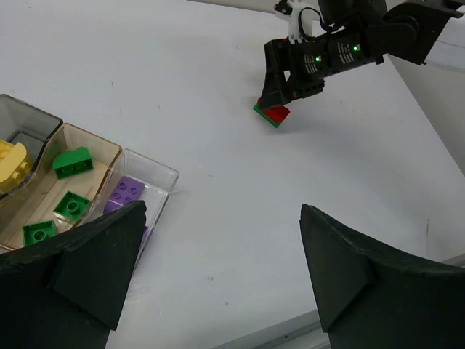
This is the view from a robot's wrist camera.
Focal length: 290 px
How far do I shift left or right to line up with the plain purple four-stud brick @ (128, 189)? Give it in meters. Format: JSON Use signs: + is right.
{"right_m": -0.139}
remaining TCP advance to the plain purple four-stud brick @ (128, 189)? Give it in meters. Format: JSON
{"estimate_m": 0.153}
